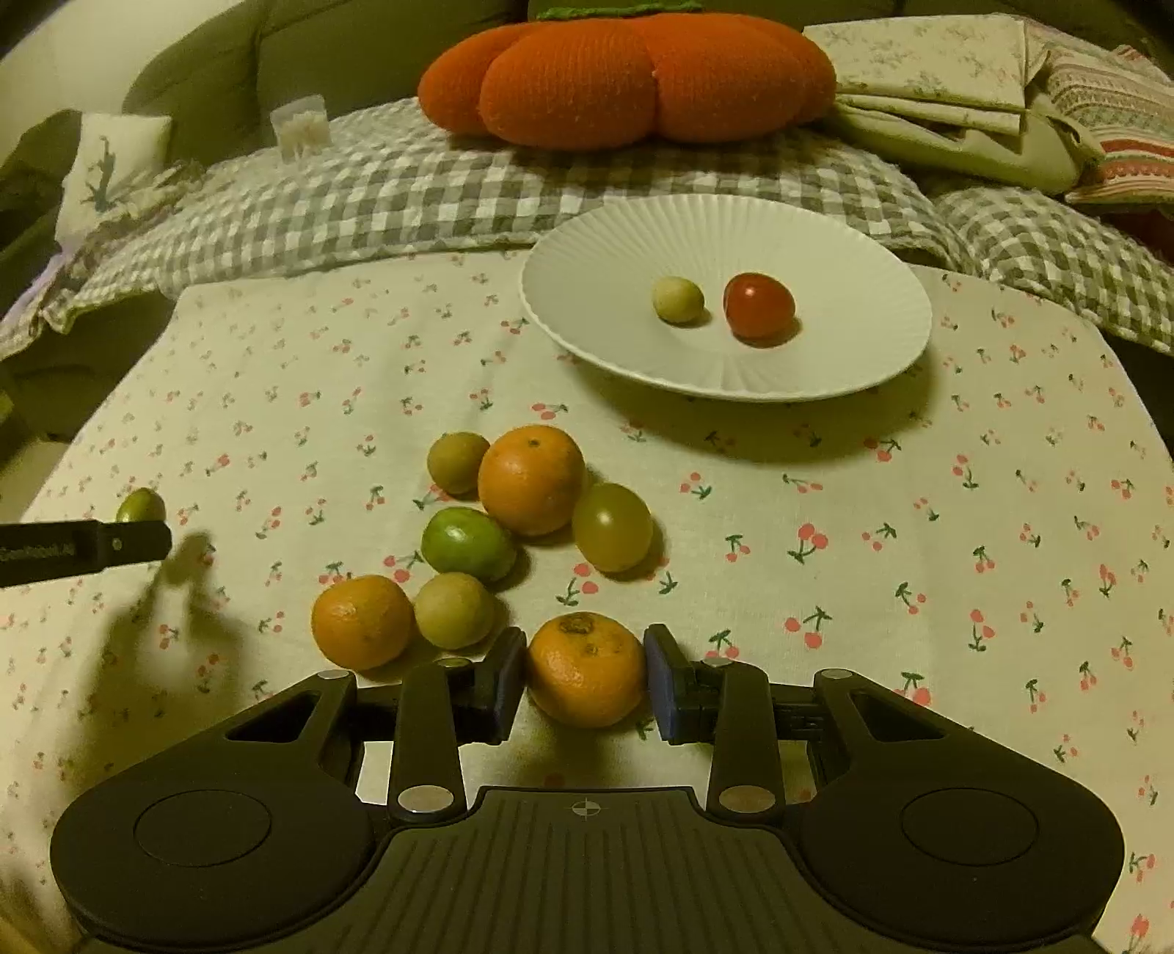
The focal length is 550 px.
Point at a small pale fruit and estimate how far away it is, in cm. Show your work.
Position in the image: (454, 607)
Edges: (414, 611), (494, 611)
Apparent size = 494 - 414 = 80 px
Actual size: about 2.7 cm
Distance from the camera = focal length * actual size / apparent size = 550 * 2.7 / 80 = 18.6 cm
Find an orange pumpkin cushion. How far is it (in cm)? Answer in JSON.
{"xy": [682, 78], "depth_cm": 28.4}
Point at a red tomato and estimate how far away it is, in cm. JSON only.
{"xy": [760, 306], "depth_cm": 25.6}
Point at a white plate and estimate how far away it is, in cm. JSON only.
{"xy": [862, 310], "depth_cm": 25.6}
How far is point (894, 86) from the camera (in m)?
0.355
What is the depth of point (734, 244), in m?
0.313
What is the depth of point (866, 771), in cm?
5.8
